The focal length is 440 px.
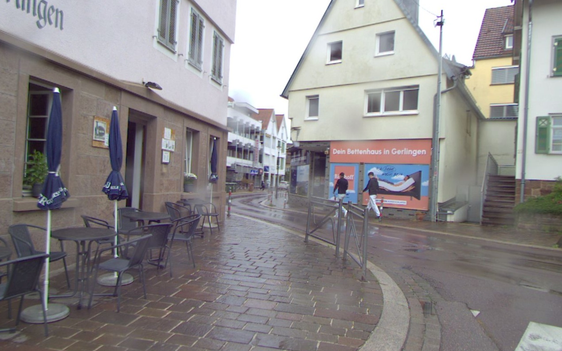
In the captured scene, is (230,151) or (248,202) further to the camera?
(230,151)

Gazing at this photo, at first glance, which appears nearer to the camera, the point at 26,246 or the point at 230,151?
the point at 26,246

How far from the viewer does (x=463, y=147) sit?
78.0ft

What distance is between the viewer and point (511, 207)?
15245mm

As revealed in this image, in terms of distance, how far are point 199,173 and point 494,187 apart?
12361mm

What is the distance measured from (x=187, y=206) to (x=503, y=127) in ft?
77.7

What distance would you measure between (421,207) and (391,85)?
17.0ft

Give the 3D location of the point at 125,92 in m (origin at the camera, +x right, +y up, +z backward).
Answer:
(-2.67, 1.37, -7.30)

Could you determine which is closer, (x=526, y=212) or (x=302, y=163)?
(x=526, y=212)

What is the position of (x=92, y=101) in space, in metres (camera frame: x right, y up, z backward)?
(-2.87, 1.08, -6.46)

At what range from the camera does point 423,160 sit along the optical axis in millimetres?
18353

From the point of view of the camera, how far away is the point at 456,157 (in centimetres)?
2194

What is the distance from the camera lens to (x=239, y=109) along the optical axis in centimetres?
6969

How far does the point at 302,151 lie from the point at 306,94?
4933 mm

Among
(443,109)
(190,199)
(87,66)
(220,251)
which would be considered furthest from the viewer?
(443,109)

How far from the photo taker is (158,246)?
568cm

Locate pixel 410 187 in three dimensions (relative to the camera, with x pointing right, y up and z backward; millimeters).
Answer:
(5362, -504, -18681)

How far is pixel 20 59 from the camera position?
197 inches

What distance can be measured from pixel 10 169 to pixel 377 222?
43.4 feet

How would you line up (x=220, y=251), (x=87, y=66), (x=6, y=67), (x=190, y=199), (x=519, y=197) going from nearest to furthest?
(x=6, y=67)
(x=87, y=66)
(x=190, y=199)
(x=220, y=251)
(x=519, y=197)

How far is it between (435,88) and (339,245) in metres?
10.7

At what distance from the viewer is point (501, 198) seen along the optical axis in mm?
17057

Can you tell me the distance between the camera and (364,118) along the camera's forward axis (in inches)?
783
